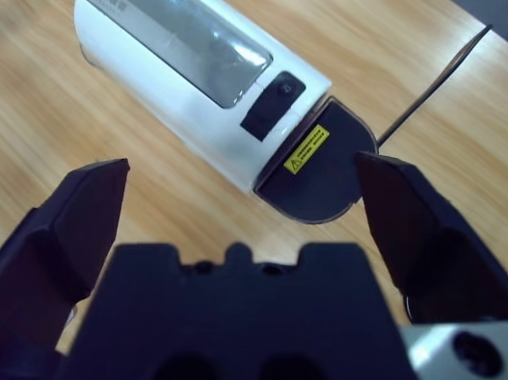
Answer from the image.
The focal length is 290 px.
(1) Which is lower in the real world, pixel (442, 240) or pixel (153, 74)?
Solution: pixel (153, 74)
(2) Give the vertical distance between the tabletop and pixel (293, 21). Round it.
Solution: 0 cm
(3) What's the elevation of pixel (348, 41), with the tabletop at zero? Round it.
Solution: 0 cm
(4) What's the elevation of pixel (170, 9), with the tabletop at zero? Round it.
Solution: 22 cm
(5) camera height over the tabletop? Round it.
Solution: 40 cm
